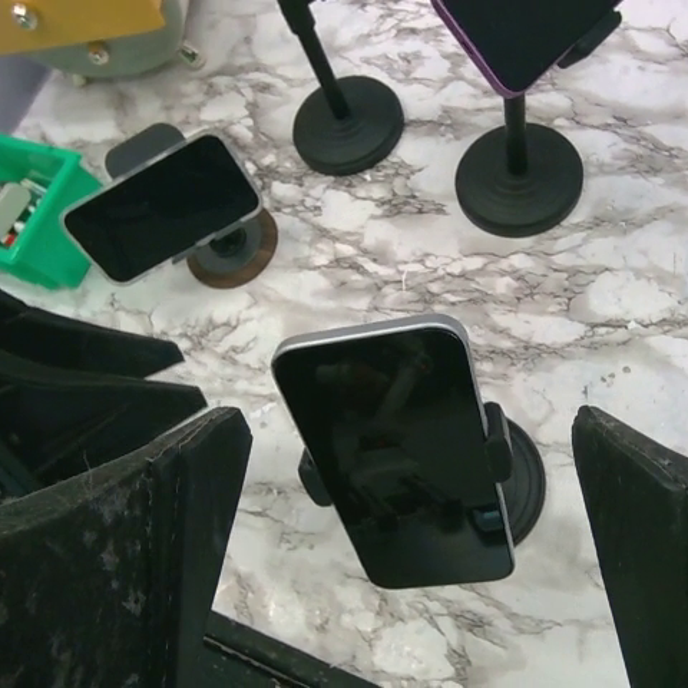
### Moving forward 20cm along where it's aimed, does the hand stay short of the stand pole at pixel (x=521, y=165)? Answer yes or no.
yes

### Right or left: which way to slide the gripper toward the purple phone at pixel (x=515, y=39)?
That's right.

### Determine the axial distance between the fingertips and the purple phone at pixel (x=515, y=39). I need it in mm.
Something like 223mm.

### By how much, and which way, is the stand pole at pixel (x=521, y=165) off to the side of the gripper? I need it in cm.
It comes to 8.6cm to the right.

